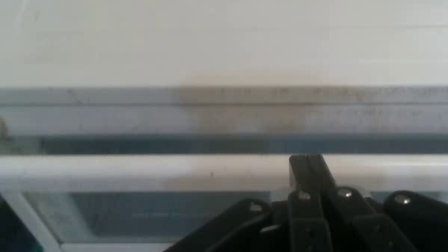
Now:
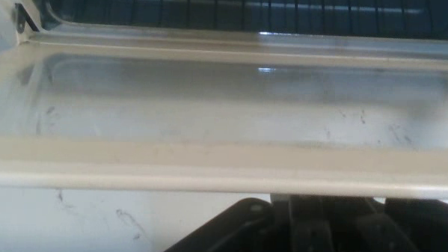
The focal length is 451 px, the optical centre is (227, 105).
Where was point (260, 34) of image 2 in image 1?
hidden
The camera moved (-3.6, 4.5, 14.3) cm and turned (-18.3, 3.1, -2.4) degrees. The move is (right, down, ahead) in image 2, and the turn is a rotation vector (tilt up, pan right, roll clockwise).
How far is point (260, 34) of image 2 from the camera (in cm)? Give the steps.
Match in image 1: hidden, so can't triangulate
Estimated depth ≈ 37.8 cm
